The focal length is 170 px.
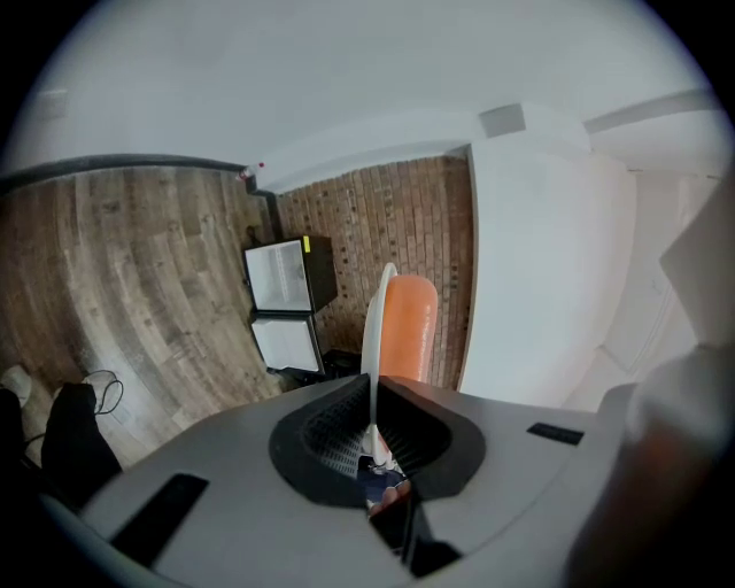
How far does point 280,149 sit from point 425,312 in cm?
120.7

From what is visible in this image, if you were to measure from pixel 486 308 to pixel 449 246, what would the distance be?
487 mm

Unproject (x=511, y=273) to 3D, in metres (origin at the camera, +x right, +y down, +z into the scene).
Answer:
(0.901, -0.103, 0.906)

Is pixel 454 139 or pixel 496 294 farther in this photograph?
pixel 496 294

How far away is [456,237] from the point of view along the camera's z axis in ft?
3.41

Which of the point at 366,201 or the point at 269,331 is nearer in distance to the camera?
the point at 269,331

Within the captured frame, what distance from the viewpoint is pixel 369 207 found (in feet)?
3.52

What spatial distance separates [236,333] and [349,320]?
84.9 cm

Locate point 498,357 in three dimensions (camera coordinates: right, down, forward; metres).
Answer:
(1.054, 0.548, 1.153)

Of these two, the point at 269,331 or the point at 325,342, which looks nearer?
the point at 269,331

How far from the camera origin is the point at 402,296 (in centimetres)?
12.2

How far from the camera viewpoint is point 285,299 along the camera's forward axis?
0.98m

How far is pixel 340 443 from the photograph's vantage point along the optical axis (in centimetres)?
7.4

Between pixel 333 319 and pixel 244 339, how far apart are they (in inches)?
28.38

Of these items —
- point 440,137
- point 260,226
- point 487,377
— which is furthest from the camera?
point 487,377

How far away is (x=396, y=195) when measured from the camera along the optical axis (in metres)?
1.01

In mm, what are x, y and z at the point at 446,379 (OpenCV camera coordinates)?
(766, 886, 1515)

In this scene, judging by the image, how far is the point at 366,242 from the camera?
3.825 ft

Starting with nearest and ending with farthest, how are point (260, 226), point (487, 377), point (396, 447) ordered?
point (396, 447)
point (260, 226)
point (487, 377)

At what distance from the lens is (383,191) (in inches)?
40.04

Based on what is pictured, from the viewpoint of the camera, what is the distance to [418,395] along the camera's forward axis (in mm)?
75

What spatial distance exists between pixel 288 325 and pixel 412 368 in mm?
939

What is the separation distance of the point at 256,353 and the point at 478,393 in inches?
75.18
